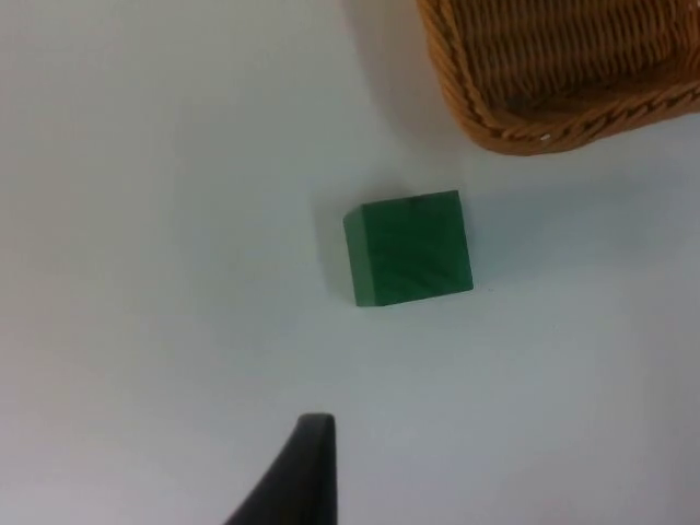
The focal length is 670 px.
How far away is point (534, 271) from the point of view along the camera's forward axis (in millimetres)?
375

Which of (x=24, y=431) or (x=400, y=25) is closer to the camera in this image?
(x=24, y=431)

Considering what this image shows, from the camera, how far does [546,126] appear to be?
0.309m

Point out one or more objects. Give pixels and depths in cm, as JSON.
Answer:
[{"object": "green cube", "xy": [410, 247], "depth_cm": 31.2}]

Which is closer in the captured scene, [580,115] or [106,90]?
[580,115]

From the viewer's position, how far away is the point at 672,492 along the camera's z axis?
1.257ft

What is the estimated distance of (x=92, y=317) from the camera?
333mm

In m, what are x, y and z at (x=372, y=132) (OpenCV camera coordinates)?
(0.010, -0.077, 0.363)

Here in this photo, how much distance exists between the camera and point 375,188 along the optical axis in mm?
362

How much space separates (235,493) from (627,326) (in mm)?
234

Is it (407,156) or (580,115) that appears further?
(407,156)

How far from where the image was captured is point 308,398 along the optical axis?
34.9 centimetres

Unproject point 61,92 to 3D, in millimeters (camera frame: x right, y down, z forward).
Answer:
(-145, -91, 336)

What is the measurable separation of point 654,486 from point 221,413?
24.5 cm

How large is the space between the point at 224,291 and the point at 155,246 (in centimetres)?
4.1

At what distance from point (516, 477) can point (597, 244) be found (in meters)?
0.138

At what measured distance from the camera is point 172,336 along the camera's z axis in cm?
33.9

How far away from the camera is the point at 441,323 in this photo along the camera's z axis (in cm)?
36.4
